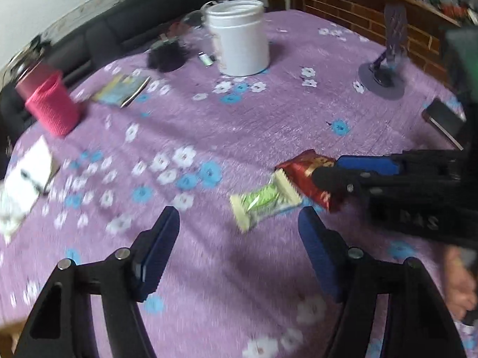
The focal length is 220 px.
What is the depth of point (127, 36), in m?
0.97
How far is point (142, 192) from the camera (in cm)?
20.5
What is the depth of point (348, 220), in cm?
16.2
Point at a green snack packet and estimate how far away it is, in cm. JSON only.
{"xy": [277, 196], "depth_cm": 17.1}
